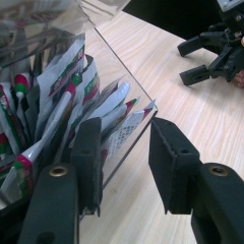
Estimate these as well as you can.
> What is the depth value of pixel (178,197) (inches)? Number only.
3.2
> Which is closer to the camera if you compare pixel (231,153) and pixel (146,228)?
pixel (146,228)
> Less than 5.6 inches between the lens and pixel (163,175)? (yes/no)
yes
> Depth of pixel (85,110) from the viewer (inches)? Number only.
5.9
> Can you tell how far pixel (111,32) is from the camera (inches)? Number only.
16.7
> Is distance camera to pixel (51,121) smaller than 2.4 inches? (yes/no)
no
